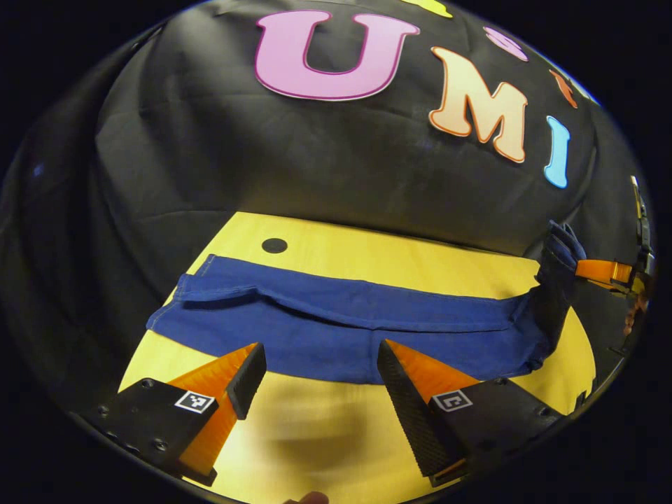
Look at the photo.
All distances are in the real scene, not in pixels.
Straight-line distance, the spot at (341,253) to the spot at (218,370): 41 centimeters.
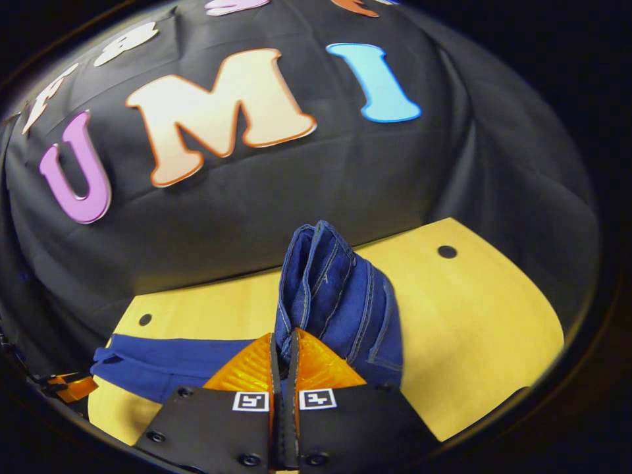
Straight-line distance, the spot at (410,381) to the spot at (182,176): 62 centimeters.
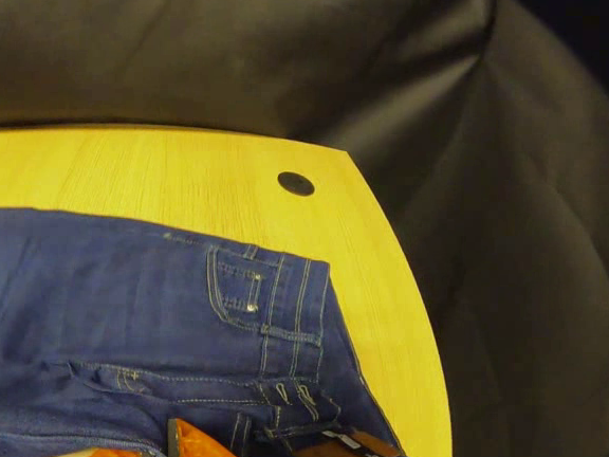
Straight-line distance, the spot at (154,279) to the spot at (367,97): 54 centimeters.
